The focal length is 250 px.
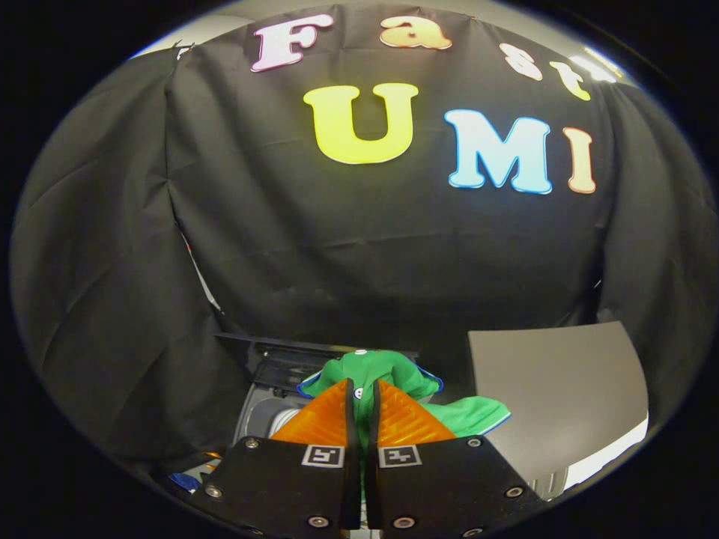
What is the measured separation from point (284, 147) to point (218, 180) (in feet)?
0.755

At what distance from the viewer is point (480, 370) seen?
0.297 m

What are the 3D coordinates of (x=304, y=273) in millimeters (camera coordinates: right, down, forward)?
(-190, 15, 834)

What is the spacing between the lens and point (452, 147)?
0.624 m

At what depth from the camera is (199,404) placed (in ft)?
2.193

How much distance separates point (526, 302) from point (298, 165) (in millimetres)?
1052

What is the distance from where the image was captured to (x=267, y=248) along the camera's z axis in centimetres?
76.9

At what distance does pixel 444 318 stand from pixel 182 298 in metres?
0.980

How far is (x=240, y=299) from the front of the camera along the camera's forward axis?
0.830 metres

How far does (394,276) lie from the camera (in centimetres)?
85.3

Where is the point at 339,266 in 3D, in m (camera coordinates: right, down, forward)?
(-0.068, -0.013, 0.832)

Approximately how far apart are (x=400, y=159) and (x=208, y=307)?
0.861m

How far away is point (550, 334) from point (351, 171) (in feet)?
2.283

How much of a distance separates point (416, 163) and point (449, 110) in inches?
9.21

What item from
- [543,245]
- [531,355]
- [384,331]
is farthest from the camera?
[384,331]

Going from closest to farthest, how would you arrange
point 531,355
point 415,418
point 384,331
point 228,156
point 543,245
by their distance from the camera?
point 415,418
point 531,355
point 228,156
point 543,245
point 384,331

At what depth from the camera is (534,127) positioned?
501 millimetres

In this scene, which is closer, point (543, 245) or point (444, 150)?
point (444, 150)

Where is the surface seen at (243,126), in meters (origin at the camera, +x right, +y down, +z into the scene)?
(-0.343, -0.481, 0.539)

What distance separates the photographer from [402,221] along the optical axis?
2.502 feet

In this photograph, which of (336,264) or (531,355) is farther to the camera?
(336,264)

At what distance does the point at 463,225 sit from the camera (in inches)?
29.70

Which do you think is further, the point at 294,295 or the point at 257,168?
the point at 294,295
